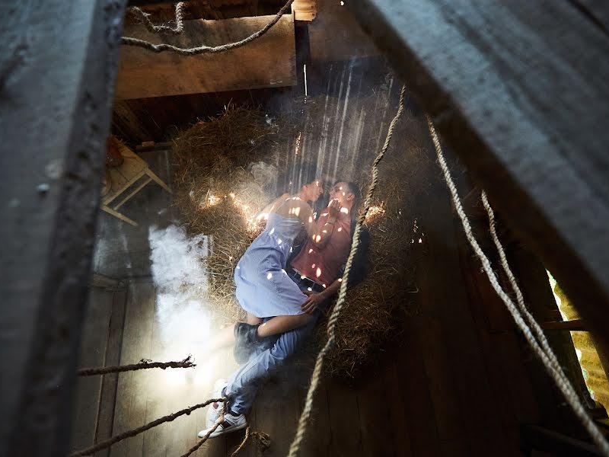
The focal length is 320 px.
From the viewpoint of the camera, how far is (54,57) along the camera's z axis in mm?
691

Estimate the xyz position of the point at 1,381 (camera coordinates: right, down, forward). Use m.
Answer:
(-0.44, 0.22, 0.47)

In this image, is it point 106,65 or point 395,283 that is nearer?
point 106,65

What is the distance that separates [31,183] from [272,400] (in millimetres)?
2822

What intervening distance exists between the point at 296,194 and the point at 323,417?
2.20m

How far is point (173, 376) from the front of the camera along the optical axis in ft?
9.96

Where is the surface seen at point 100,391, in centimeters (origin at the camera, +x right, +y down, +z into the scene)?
(-187, 150, 299)

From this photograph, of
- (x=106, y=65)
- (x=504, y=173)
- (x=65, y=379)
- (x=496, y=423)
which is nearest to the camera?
(x=65, y=379)

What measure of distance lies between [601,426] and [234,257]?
333 centimetres

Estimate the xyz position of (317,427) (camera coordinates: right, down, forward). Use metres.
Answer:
(0.12, 1.73, 2.75)

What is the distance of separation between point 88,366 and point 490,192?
3684 mm

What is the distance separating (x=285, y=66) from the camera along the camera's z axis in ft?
8.49

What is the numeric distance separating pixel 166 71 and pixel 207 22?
0.48 meters

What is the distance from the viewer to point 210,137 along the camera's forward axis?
11.7ft

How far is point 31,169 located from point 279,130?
3.27 m

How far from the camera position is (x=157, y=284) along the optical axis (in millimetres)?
3411

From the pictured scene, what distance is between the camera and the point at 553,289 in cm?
306

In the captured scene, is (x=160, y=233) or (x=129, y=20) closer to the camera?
(x=129, y=20)

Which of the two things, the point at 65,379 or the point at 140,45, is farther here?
the point at 140,45

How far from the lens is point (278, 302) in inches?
112

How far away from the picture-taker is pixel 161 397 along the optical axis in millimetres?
2961

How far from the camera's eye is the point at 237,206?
3441 mm

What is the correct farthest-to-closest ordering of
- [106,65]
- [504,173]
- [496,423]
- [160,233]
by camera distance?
[160,233] > [496,423] > [106,65] > [504,173]
